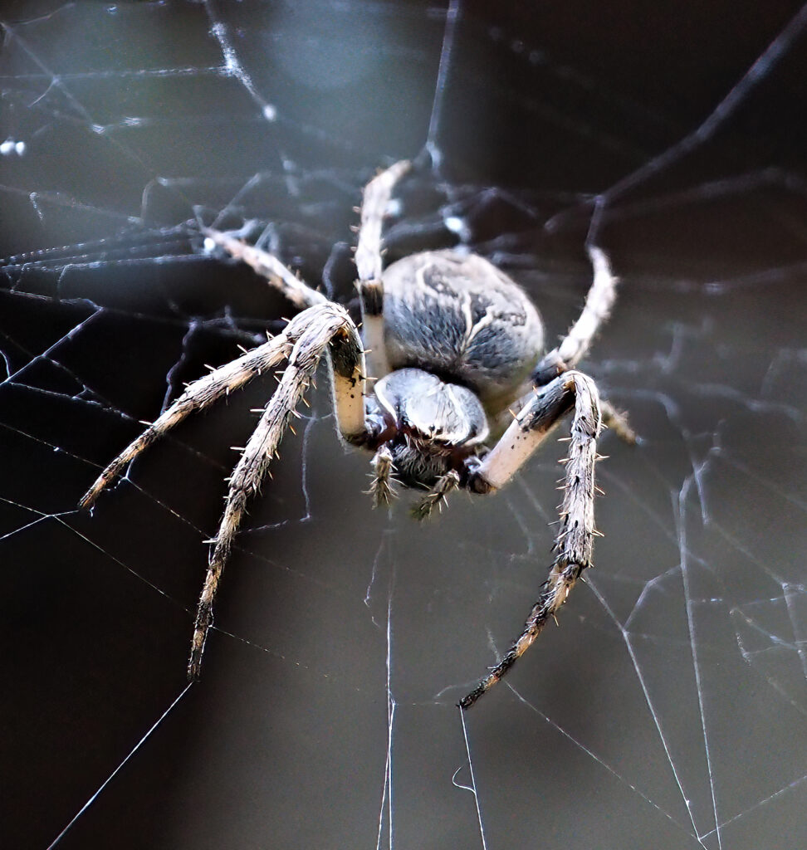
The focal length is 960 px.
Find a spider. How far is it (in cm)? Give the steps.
Position in the image: (417, 394)
Edge pixels: (196, 382), (621, 416)
Size in the image = sqrt((621 - 196)^2 + (416 - 382)^2) = 426 px
True size ≈ 2.7 cm
Depth = focal length * true size / size in the image = 960 * 2.7 / 426 = 6.1 cm
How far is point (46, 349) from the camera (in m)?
0.06
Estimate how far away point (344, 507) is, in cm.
6.5
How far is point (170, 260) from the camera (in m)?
0.07
